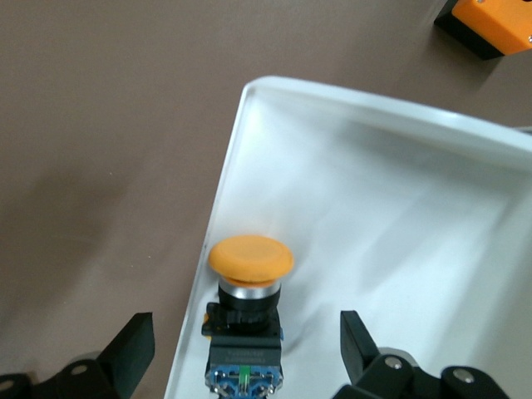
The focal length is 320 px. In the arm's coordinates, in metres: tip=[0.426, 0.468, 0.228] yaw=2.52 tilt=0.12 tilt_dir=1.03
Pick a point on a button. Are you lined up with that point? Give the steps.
Button: pixel (250, 287)
Where the gripper would land: (249, 279)
Error right in the picture ~ 0.000 m
Error up in the picture ~ -0.007 m
Picture right, in the arm's axes = (cos(yaw), sin(yaw)) = (cos(2.52), sin(2.52)) = (-0.813, 0.582)
Picture up, in the arm's axes = (-sin(yaw), cos(yaw)) = (-0.582, -0.813)
Move = error right * picture right + error up * picture up = 0.000 * (-0.813, 0.582) + (-0.007) * (-0.582, -0.813) = (0.004, 0.006) m
Goal = tip + move = (0.426, 0.468) + (0.004, 0.006) = (0.430, 0.474) m
Distance to move = sqrt(0.004**2 + 0.006**2) = 0.007 m
Lined up (within 0.02 m)? 0.007 < 0.02, so yes
